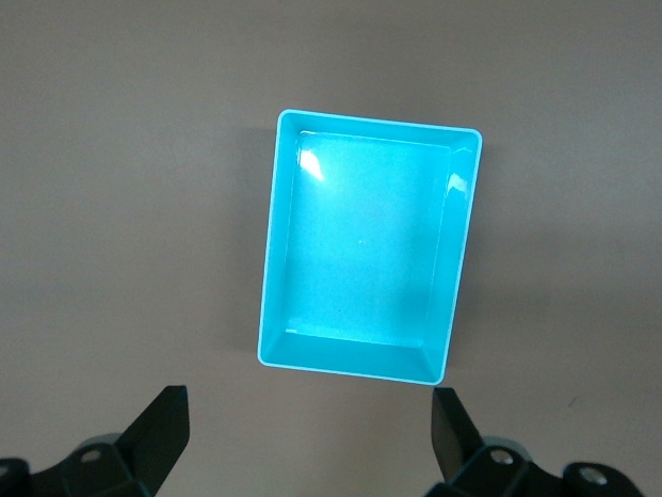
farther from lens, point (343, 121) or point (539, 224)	Point (539, 224).
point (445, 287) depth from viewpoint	56 centimetres.
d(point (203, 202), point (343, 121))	25 centimetres.
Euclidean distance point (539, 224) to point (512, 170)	9 centimetres.
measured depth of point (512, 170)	59 centimetres.
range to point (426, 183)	59 centimetres.
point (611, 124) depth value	57 centimetres.
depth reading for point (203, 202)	61 centimetres.
